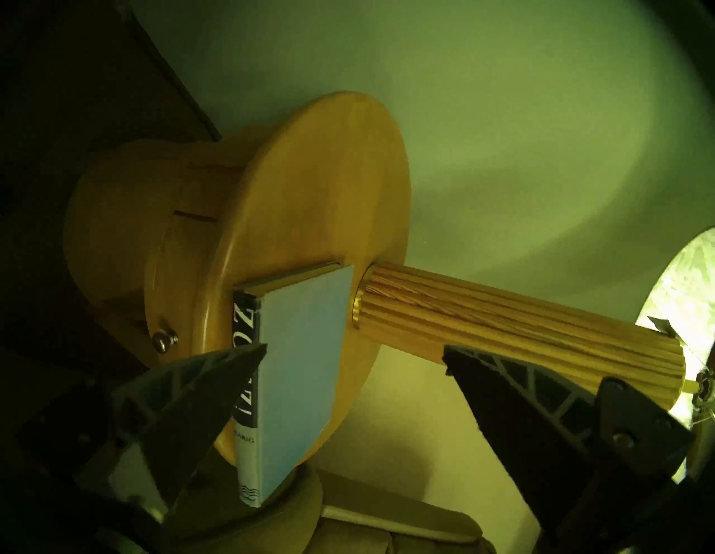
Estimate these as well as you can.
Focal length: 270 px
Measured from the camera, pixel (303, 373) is 237 millimeters away.
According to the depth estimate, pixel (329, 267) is 258 millimeters from the camera.
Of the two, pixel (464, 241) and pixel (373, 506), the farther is pixel (464, 241).
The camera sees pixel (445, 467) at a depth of 923 millimeters.
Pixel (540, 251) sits 689 millimeters from the camera.
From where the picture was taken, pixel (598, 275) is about 670 millimeters away.
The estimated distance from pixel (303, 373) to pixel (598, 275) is 852 millimeters.
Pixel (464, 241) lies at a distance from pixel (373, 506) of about 740 millimeters.
